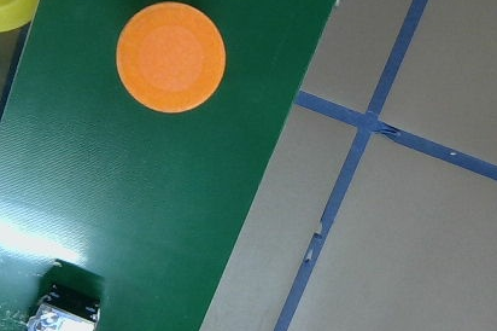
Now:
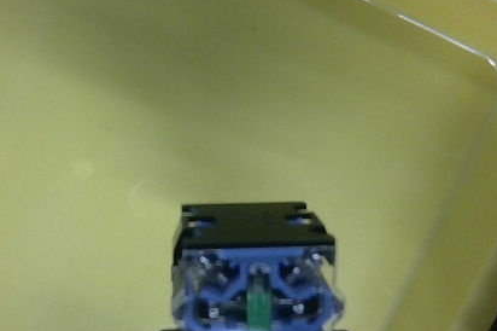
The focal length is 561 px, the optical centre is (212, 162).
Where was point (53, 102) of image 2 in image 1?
out of view
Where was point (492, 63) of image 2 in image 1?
out of view
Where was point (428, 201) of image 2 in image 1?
out of view
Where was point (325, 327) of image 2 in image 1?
moved
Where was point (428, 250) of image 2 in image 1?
out of view
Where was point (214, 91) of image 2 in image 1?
out of view
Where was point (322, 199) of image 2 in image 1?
out of view
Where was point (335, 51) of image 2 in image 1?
out of view
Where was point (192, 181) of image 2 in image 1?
out of view
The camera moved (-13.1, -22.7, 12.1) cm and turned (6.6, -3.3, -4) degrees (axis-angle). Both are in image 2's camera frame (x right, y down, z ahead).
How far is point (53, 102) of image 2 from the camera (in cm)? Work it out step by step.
Same point in image 1: out of view, so can't triangulate
Depth ≈ 22.6 cm
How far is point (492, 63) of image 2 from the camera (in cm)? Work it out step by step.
Same point in image 1: out of view, so can't triangulate
Depth ≈ 22.2 cm
